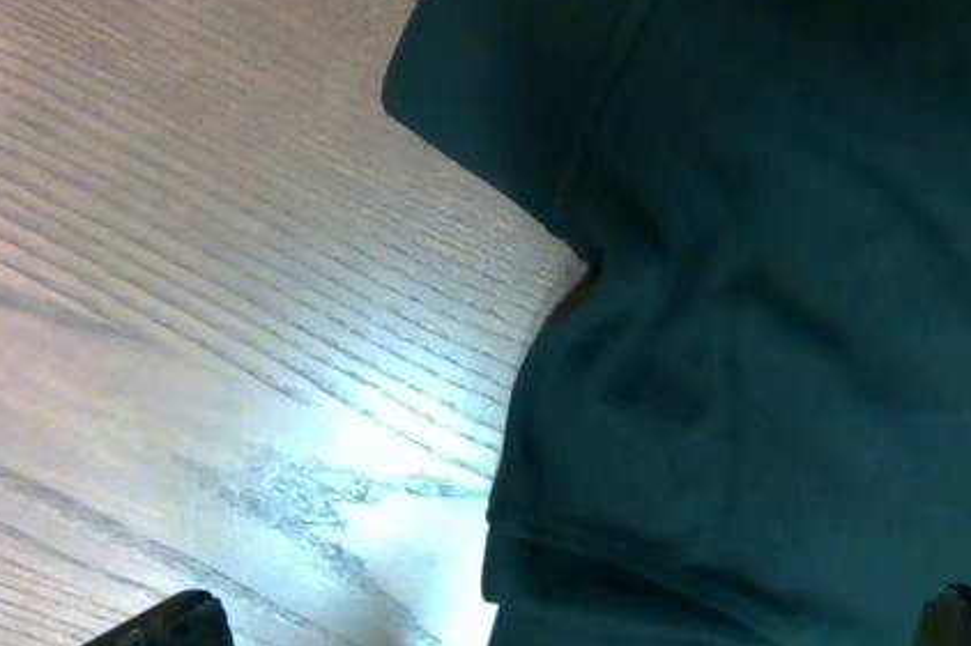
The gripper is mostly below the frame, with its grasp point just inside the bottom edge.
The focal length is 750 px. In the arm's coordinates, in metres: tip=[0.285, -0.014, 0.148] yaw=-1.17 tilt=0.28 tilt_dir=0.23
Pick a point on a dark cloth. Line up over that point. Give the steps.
Dark cloth: pixel (916, 171)
Spot straight below the gripper: (551, 381)
Gap right in the image ~ 0.118 m
Gap up in the image ~ 0.071 m
Image right, in the arm's axes = (cos(yaw), sin(yaw)) = (cos(-1.17), sin(-1.17)) = (0.390, -0.921)
Image up, in the arm's axes = (-sin(yaw), cos(yaw)) = (0.921, 0.390)
Move = gap right * image right + gap up * image up = 0.118 * (0.390, -0.921) + 0.071 * (0.921, 0.390) = (0.111, -0.081) m
Target = tip + move = (0.285, -0.014) + (0.111, -0.081) = (0.396, -0.095) m
Length of the move = sqrt(0.111**2 + (-0.081)**2) = 0.137 m
Lined up to begin with (within 0.02 m)? 0.137 >= 0.02, so no
